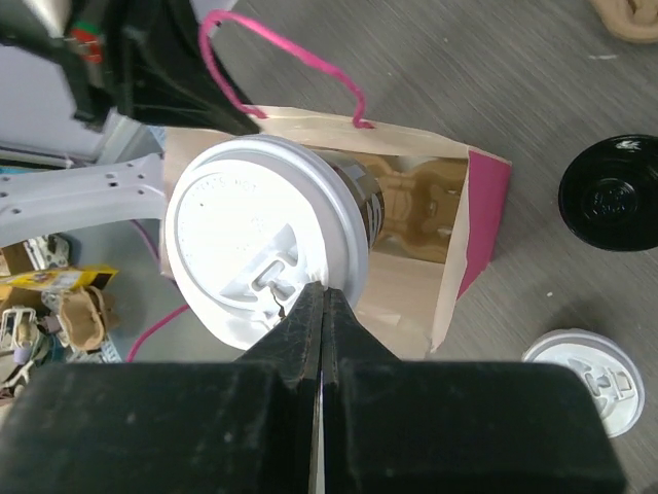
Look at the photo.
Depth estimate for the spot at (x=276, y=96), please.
Close to 571 mm.
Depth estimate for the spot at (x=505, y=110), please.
Close to 434 mm.
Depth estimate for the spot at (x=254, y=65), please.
Close to 587 mm.
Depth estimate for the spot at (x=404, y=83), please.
Close to 484 mm.
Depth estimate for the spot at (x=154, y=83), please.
Close to 230 mm.
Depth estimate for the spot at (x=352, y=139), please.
Close to 242 mm.
